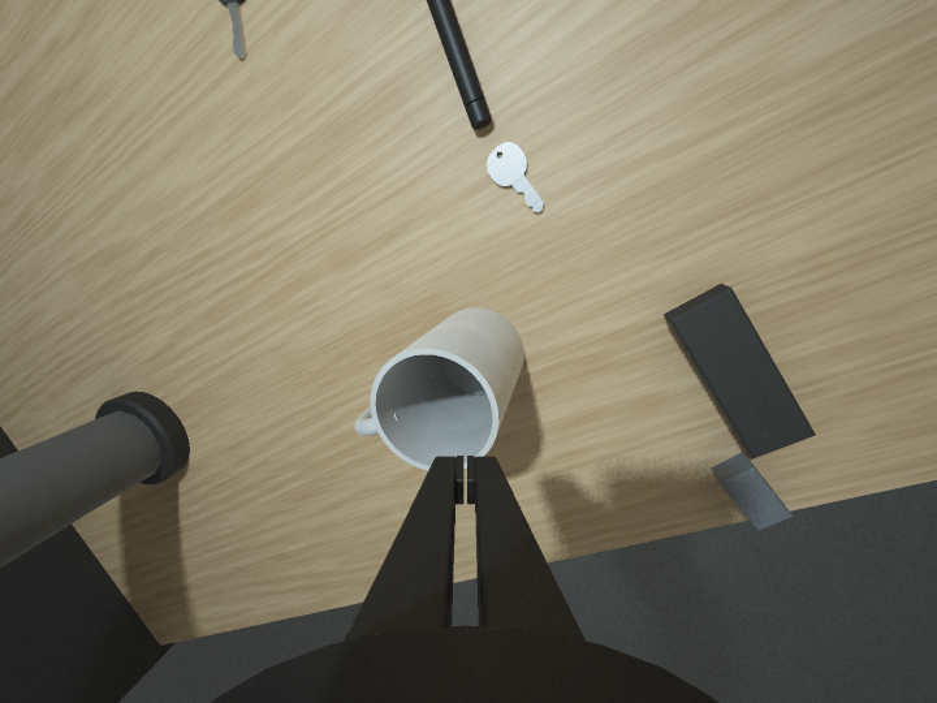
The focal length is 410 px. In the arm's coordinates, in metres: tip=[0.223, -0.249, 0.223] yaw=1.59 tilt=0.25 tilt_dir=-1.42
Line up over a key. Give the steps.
Key: pixel (513, 172)
Going straight down, the gripper lands at: (522, 341)
Error right in the image: about -0.009 m
Error up in the image: about 0.106 m
Image right, in the arm's axes = (cos(yaw), sin(yaw)) = (cos(1.59), sin(1.59)) = (-0.019, 1.000)
Image up, in the arm's axes = (-sin(yaw), cos(yaw)) = (-1.000, -0.019)
Move = error right * image right + error up * image up = -0.009 * (-0.019, 1.000) + 0.106 * (-1.000, -0.019) = (-0.106, -0.011) m
Goal = tip + move = (0.223, -0.249) + (-0.106, -0.011) = (0.117, -0.260) m
Length of the move = sqrt((-0.106)^2 + (-0.011)^2) = 0.107 m
Lined up already (within 0.02 m)? 0.107 >= 0.02, so no
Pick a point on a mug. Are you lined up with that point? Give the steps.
Mug: pixel (445, 392)
Going straight down, the gripper lands at: (522, 341)
Error right in the image: about -0.049 m
Error up in the image: about -0.035 m
Image right, in the arm's axes = (cos(yaw), sin(yaw)) = (cos(1.59), sin(1.59)) = (-0.019, 1.000)
Image up, in the arm's axes = (-sin(yaw), cos(yaw)) = (-1.000, -0.019)
Move = error right * image right + error up * image up = -0.049 * (-0.019, 1.000) + (-0.035) * (-1.000, -0.019) = (0.036, -0.048) m
Goal = tip + move = (0.223, -0.249) + (0.036, -0.048) = (0.259, -0.297) m
Length of the move = sqrt(0.036^2 + (-0.048)^2) = 0.060 m
Lined up (within 0.02 m)? 0.060 >= 0.02, so no
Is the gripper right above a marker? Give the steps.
Marker: pixel (460, 63)
Going straight down, the gripper lands at: (522, 341)
Error right in the image: about -0.040 m
Error up in the image: about 0.163 m
Image right, in the arm's axes = (cos(yaw), sin(yaw)) = (cos(1.59), sin(1.59)) = (-0.019, 1.000)
Image up, in the arm's axes = (-sin(yaw), cos(yaw)) = (-1.000, -0.019)
Move = error right * image right + error up * image up = -0.040 * (-0.019, 1.000) + 0.163 * (-1.000, -0.019) = (-0.162, -0.043) m
Goal = tip + move = (0.223, -0.249) + (-0.162, -0.043) = (0.061, -0.292) m
Length of the move = sqrt((-0.162)^2 + (-0.043)^2) = 0.168 m
Lined up (within 0.02 m)? 0.168 >= 0.02, so no
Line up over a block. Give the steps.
Block: pixel (739, 371)
Going straight down, the gripper lands at: (522, 341)
Error right in the image: about 0.127 m
Error up in the image: about -0.004 m
Image right, in the arm's axes = (cos(yaw), sin(yaw)) = (cos(1.59), sin(1.59)) = (-0.019, 1.000)
Image up, in the arm's axes = (-sin(yaw), cos(yaw)) = (-1.000, -0.019)
Move = error right * image right + error up * image up = 0.127 * (-0.019, 1.000) + (-0.004) * (-1.000, -0.019) = (0.002, 0.127) m
Goal = tip + move = (0.223, -0.249) + (0.002, 0.127) = (0.225, -0.122) m
Length of the move = sqrt(0.002^2 + 0.127^2) = 0.127 m
Lined up already (within 0.02 m)? 0.127 >= 0.02, so no
